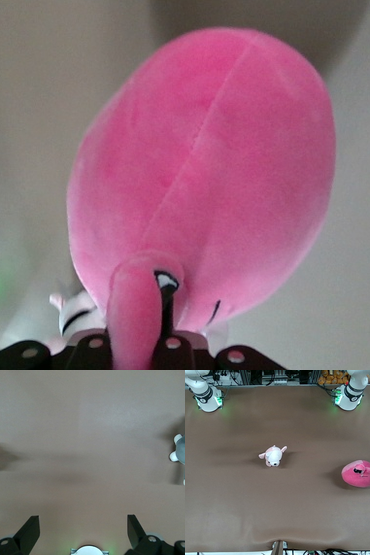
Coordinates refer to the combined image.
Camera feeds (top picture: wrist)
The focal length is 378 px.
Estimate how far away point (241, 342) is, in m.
0.54
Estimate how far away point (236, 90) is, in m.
0.16
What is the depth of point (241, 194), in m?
0.15
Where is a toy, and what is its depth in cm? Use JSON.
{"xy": [214, 167], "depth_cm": 15.4}
